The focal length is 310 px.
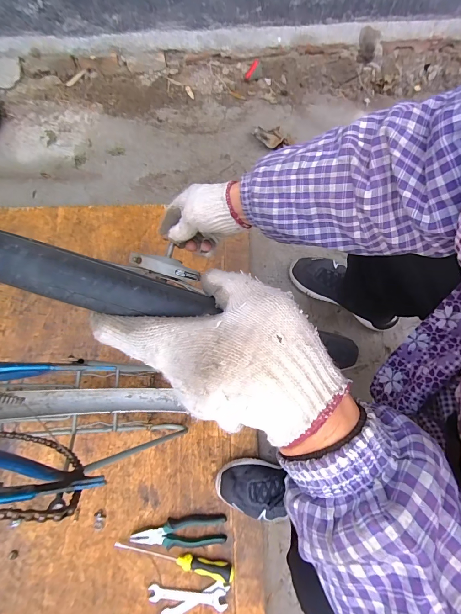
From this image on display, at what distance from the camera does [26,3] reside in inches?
30.69

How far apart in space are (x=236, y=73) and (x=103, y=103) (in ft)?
1.324

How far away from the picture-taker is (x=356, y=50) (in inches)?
37.03

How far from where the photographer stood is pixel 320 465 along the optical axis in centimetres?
18.2

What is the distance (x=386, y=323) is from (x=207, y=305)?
2.176ft

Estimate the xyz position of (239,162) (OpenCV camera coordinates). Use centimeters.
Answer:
(2.7, -41.1, 89.1)

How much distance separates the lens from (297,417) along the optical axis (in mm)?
185

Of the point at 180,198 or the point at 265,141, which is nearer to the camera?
the point at 180,198

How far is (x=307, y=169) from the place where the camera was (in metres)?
0.320

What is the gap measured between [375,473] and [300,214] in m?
0.262

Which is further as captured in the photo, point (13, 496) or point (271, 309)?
point (13, 496)

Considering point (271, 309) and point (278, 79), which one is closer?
point (271, 309)

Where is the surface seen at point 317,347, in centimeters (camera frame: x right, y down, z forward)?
(5.4, 2.5, 19.4)

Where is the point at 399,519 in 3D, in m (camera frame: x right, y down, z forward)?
(0.084, 0.105, 0.154)

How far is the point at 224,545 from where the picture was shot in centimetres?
66.0

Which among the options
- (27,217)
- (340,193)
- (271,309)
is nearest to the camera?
(271,309)

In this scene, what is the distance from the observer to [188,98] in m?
0.919

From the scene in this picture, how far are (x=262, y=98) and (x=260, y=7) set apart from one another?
0.673 feet

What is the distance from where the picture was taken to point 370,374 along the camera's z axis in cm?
77.3

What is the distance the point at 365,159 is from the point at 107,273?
0.835 feet

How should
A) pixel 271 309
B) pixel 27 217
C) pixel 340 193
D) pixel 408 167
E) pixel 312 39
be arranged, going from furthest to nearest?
pixel 312 39 > pixel 27 217 > pixel 340 193 > pixel 408 167 > pixel 271 309

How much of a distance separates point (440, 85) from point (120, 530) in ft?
4.925

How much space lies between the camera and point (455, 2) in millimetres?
887
